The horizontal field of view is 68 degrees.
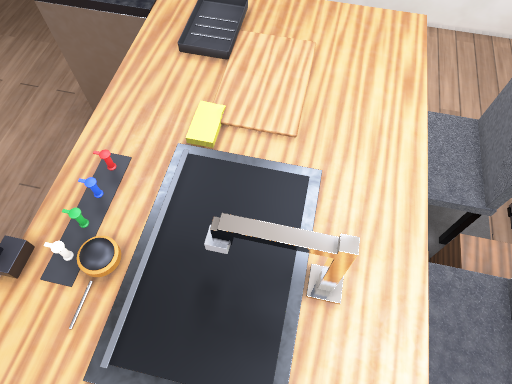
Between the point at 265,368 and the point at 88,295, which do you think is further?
the point at 88,295

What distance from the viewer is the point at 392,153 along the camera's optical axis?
4.438ft

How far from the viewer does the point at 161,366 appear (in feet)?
3.19

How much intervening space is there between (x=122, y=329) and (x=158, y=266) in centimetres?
19.0

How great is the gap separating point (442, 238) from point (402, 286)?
1.14 meters

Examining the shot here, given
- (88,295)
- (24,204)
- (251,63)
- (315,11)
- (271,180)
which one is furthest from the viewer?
(24,204)

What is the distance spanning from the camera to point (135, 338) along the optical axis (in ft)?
3.29

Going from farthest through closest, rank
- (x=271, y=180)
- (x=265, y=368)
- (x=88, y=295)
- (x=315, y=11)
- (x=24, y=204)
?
(x=24, y=204)
(x=315, y=11)
(x=271, y=180)
(x=88, y=295)
(x=265, y=368)

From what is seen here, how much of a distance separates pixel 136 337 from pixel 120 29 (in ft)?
4.92

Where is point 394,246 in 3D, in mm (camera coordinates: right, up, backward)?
(431, -170, -1178)

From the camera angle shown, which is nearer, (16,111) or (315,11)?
(315,11)

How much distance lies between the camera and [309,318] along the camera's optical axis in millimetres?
1068

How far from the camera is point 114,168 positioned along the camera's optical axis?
1.30 meters

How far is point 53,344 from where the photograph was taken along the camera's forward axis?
102.7 centimetres

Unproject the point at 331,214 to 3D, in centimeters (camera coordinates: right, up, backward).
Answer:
(24.5, -7.3, -123.0)

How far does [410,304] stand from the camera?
109.1 cm

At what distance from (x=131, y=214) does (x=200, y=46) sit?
812 millimetres

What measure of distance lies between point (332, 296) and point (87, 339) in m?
0.69

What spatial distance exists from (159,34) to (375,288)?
135.3cm

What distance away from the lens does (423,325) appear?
1063 millimetres

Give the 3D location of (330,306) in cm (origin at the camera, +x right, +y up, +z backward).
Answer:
(21.4, -32.8, -108.5)

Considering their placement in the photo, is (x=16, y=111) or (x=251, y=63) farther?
(x=16, y=111)

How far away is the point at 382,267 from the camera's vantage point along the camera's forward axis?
114.4 centimetres
